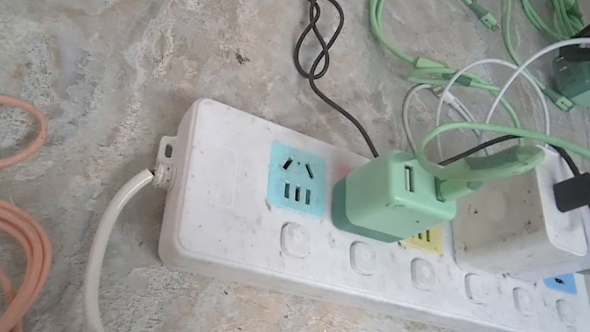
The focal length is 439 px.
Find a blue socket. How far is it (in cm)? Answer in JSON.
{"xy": [295, 184], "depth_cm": 23.2}
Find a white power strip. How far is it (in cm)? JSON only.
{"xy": [236, 212], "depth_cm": 21.1}
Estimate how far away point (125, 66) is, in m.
0.244
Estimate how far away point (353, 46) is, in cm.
33.4
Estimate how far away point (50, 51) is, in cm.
22.7
